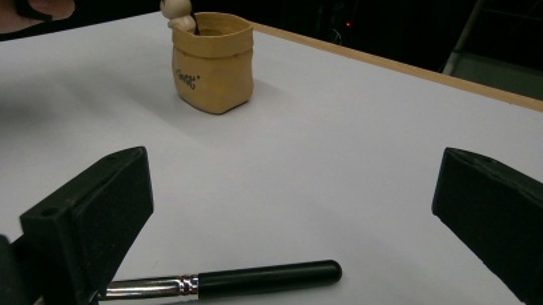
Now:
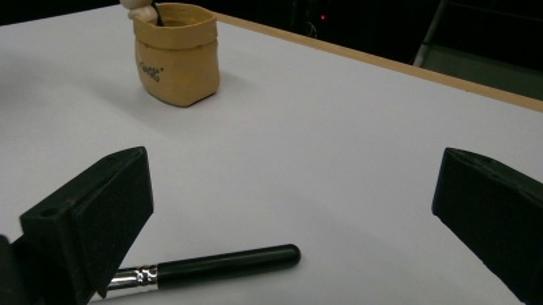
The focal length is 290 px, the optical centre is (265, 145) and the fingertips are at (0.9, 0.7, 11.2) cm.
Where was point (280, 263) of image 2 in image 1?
[320, 279]
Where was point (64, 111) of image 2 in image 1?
[103, 115]
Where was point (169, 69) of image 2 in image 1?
[205, 77]
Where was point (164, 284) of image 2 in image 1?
[205, 295]
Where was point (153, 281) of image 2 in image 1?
[194, 292]
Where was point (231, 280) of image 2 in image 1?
[271, 294]
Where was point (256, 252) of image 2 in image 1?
[298, 267]
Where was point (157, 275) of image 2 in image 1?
[198, 285]
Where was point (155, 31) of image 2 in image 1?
[193, 40]
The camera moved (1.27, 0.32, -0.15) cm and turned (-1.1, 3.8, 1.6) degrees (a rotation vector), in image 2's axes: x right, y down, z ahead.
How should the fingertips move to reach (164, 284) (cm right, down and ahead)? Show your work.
Same point in image 1: (205, 295)
Lens distortion: small
Without the rotation = (205, 295) rotated by (1.1, -3.8, -1.6) degrees = (190, 292)
Disparity in x = 190 − 164 = 26 px
Pixels from centre = 190 − 265 = -75 px
Depth = (focal length × move right − pixels from centre × move ahead) / disparity = (290 × 1.27 − (-75) × (-0.15)) / 26 = (368.3 − 11.25) / 26 = 357.05 / 26 = 13.7 cm
Right of the camera = (x − centre x) × depth / focal length = (164 − 265) × 13.7 / 290 = -4.8 cm
Down from the camera = (y − centre y) × depth / focal length = (284 − 145) × 13.7 / 290 = 6.6 cm
Offset = (right, down, depth) − fingertips = (-4.8, 6.6, 13.7) − (0.9, 0.7, 11.2) = (-5.7, 5.9, 2.5) cm
Between the fingers? no
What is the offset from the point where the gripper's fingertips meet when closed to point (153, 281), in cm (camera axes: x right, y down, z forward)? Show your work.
Same point in image 1: (194, 292)
Lens distortion: small
Without the rotation = (194, 292) rotated by (1.1, -3.8, -1.6) degrees = (178, 290)
Disparity in x = 178 − 153 = 25 px
Pixels from centre = 178 − 265 = -87 px
Depth = (focal length × move right − pixels from centre × move ahead) / disparity = (290 × 1.27 − (-87) × (-0.15)) / 25 = (368.3 − 13.05) / 25 = 355.25 / 25 = 14.2 cm
Right of the camera = (x − centre x) × depth / focal length = (153 − 265) × 14.2 / 290 = -5.5 cm
Down from the camera = (y − centre y) × depth / focal length = (281 − 145) × 14.2 / 290 = 6.7 cm
Offset = (right, down, depth) − fingertips = (-5.5, 6.7, 14.2) − (0.9, 0.7, 11.2) = (-6.4, 6.0, 3.0) cm
Between the fingers? no
